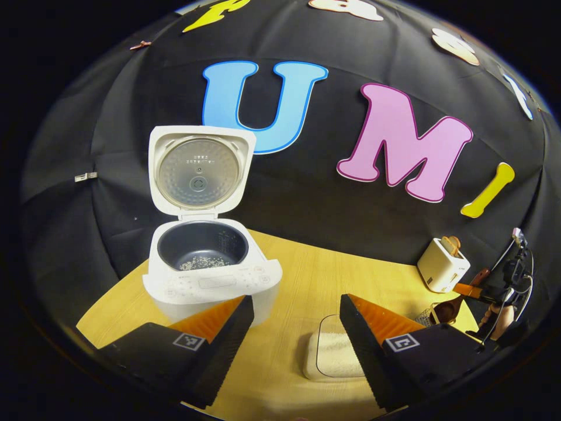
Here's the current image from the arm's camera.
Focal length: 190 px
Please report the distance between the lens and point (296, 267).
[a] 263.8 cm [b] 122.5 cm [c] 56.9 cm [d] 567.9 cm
[c] 56.9 cm

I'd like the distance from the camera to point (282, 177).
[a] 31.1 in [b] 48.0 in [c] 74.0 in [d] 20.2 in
[d] 20.2 in

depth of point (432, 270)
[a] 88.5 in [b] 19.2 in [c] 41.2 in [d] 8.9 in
[b] 19.2 in

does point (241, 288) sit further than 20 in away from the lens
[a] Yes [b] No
[b] No

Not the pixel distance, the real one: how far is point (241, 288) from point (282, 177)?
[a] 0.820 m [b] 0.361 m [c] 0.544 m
[b] 0.361 m

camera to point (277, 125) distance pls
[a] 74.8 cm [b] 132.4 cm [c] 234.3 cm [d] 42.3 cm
[d] 42.3 cm

